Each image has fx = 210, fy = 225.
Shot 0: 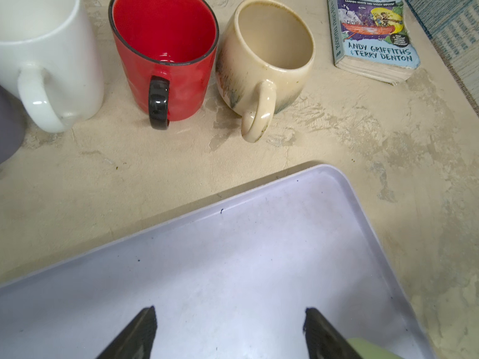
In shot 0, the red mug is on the left.
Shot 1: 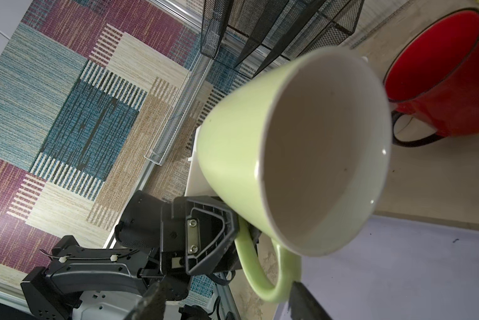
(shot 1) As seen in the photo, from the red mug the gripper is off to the left.
